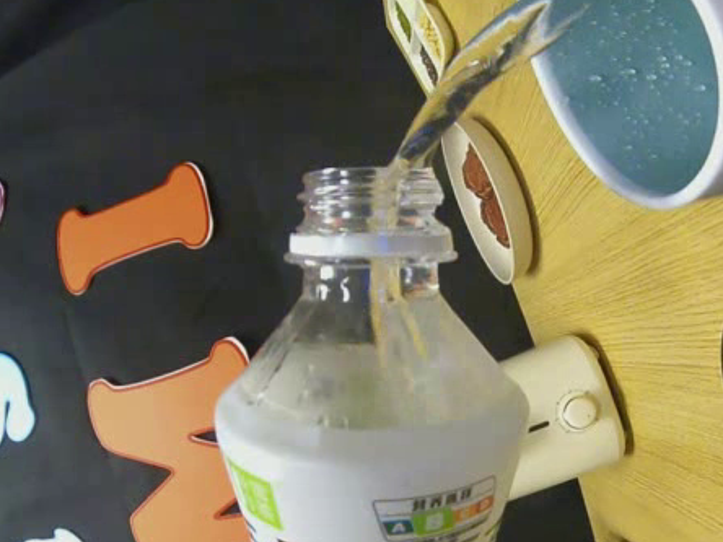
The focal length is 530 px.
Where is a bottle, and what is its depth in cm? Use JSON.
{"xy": [372, 412], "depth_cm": 8.6}
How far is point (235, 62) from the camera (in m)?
0.768
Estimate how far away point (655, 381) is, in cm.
33.8
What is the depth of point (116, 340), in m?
0.766
